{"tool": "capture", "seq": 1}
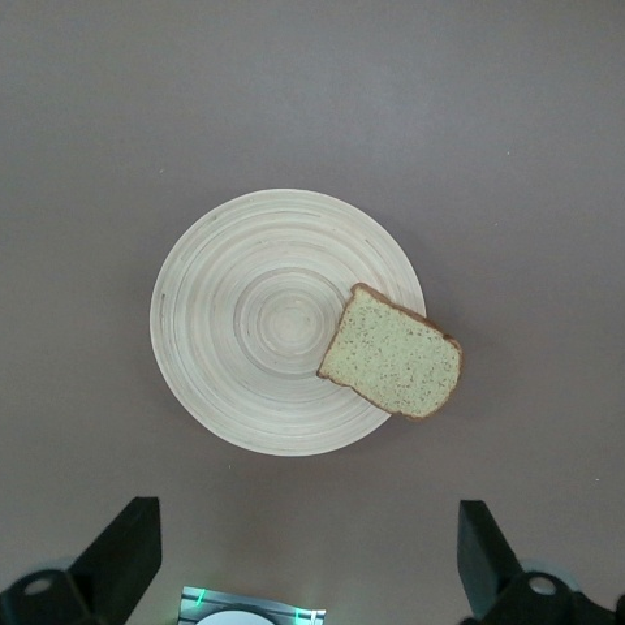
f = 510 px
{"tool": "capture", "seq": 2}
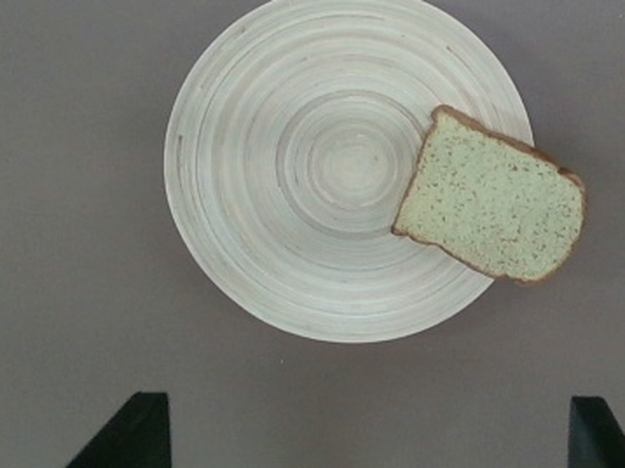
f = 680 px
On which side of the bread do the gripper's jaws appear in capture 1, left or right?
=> left
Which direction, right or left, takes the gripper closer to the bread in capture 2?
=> right
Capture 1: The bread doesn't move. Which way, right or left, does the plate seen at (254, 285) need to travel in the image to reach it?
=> right
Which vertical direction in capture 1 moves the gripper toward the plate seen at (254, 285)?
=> up
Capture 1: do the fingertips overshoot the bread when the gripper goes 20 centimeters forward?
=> Nope
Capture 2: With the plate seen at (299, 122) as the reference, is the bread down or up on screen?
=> down
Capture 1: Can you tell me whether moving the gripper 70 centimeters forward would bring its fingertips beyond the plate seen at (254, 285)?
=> Yep
